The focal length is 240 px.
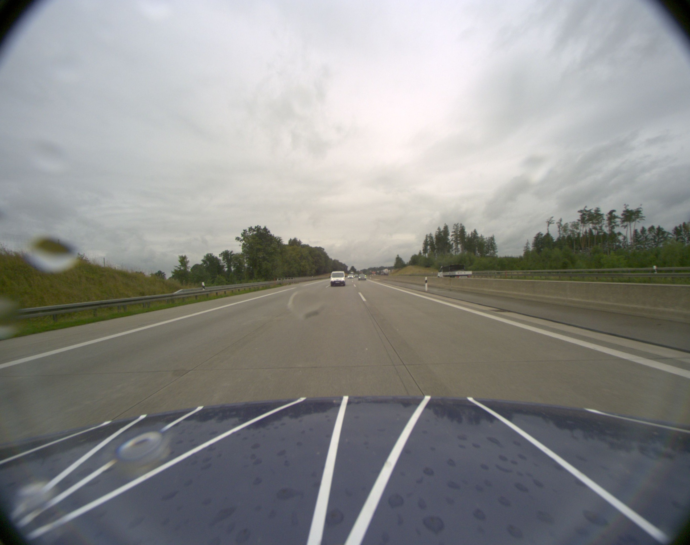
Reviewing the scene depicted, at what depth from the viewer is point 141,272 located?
1893cm

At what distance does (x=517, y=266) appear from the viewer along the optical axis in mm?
77244

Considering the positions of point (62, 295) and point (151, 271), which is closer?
point (62, 295)

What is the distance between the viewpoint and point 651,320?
21.1 feet

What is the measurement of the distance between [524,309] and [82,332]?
51.2ft

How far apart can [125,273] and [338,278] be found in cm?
1972

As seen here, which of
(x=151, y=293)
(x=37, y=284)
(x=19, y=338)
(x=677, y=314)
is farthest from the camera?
(x=151, y=293)

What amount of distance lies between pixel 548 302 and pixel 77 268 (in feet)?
84.5

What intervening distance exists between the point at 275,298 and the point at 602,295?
16.5m

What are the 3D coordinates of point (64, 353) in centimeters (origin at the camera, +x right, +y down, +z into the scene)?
(-669, 185, 575)

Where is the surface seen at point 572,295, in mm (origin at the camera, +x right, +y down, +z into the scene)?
(8156, 729, 8750)

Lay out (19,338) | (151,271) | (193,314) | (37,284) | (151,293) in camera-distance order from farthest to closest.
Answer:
1. (151,271)
2. (151,293)
3. (37,284)
4. (193,314)
5. (19,338)

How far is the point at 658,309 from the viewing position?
250 inches

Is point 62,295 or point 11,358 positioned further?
point 62,295

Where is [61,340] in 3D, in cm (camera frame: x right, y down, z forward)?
(-828, 189, 704)

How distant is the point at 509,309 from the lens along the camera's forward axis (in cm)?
971

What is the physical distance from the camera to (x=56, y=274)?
13402mm

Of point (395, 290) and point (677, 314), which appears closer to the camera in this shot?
point (677, 314)

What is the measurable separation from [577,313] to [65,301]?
72.5 feet

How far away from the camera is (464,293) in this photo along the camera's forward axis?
1639 cm

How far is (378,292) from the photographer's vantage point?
1997cm

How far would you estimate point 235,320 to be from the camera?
9.27 metres

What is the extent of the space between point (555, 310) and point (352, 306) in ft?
26.5
